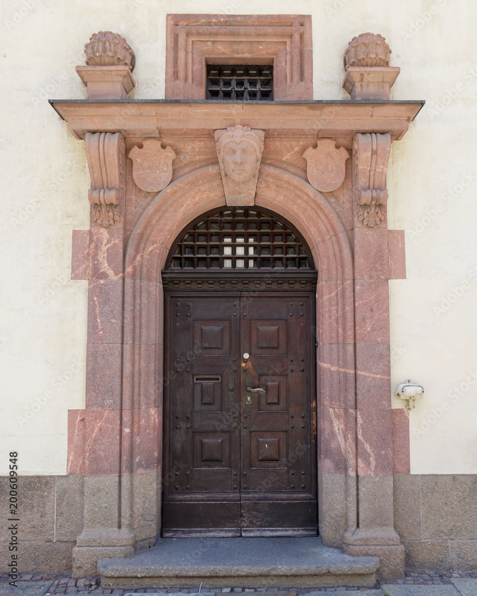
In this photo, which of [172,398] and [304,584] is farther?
[172,398]

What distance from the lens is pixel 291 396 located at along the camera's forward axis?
14.8ft

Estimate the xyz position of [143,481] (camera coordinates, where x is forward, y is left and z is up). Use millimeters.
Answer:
(4105, 851, -1656)

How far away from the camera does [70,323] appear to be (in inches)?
166

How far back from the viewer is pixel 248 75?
4.62m

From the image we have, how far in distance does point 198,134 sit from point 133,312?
175cm

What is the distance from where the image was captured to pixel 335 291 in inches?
168

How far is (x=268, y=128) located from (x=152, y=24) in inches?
61.8

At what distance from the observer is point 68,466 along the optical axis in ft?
13.6

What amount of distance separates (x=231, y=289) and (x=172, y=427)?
58.2 inches

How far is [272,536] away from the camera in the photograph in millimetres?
4336

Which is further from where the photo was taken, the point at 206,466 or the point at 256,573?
the point at 206,466

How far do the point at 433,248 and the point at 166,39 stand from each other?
3.24 m

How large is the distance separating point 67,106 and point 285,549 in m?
4.37

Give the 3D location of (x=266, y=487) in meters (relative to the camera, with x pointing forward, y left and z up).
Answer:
(4.45, -0.27, -1.85)

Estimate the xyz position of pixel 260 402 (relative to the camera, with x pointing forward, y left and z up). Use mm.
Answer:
(4504, -221, -1034)

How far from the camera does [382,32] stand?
4395 millimetres

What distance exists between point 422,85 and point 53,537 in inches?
213

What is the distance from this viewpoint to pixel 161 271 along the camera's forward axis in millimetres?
4441

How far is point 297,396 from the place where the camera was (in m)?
4.52
